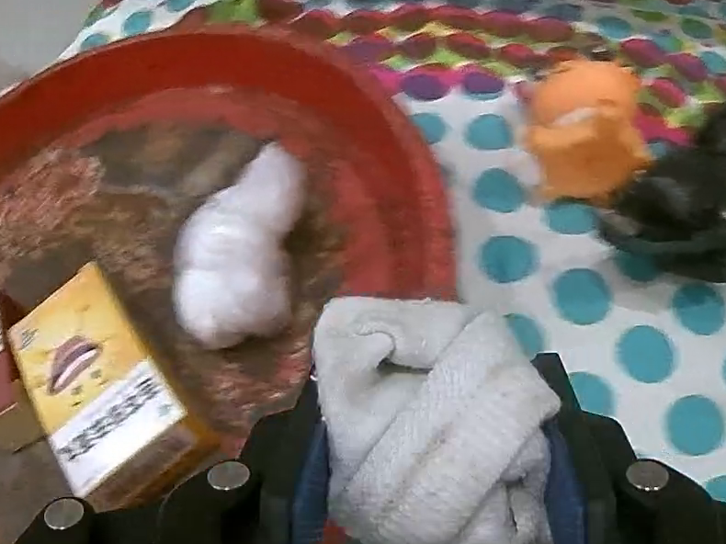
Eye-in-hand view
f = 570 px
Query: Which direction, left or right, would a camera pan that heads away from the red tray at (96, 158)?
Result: right
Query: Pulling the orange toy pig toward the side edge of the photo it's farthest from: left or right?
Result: left
